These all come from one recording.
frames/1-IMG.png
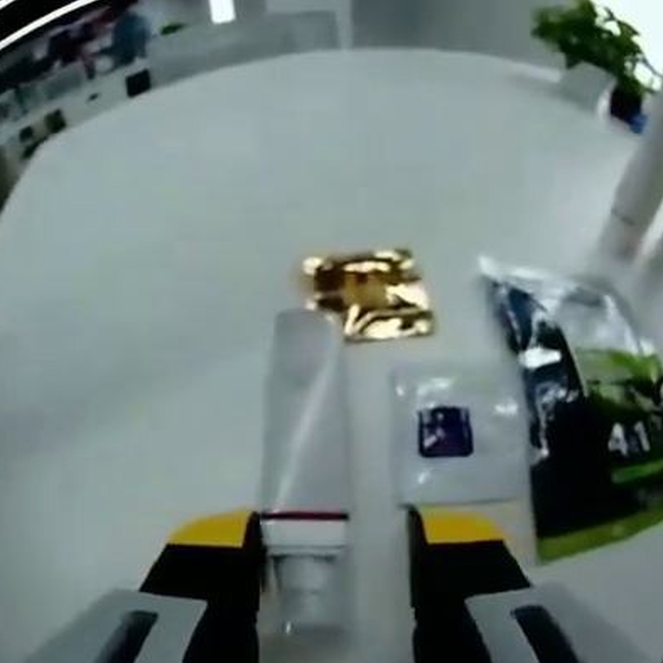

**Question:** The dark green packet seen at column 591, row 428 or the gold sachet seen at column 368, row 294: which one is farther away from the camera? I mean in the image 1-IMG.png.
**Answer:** gold sachet

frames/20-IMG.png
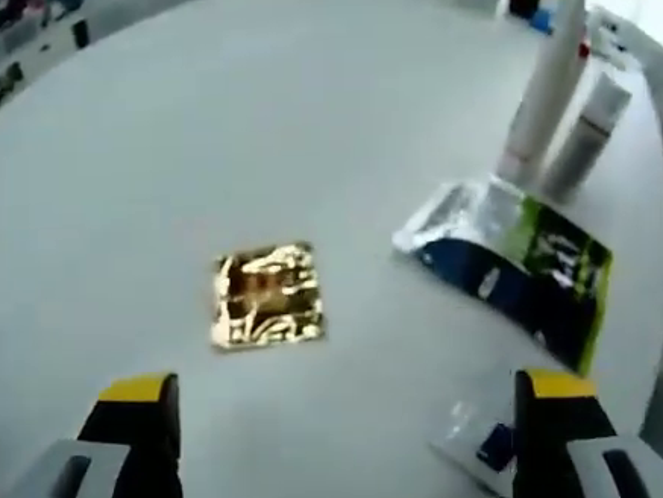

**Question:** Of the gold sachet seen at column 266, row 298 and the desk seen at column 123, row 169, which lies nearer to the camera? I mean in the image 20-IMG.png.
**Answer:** gold sachet

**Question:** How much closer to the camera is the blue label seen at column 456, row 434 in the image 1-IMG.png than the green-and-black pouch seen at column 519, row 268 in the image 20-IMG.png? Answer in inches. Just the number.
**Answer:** 2.0

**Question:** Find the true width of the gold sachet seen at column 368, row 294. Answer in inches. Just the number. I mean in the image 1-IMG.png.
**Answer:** 2.4

